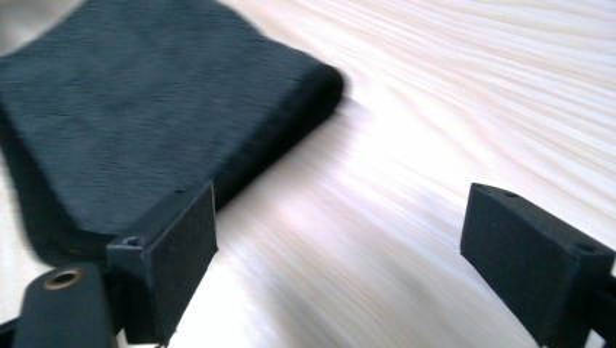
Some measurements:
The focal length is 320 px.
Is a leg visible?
no
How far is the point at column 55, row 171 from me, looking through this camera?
0.165 m
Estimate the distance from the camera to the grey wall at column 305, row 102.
I can't see the grey wall here.
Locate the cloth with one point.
column 146, row 109
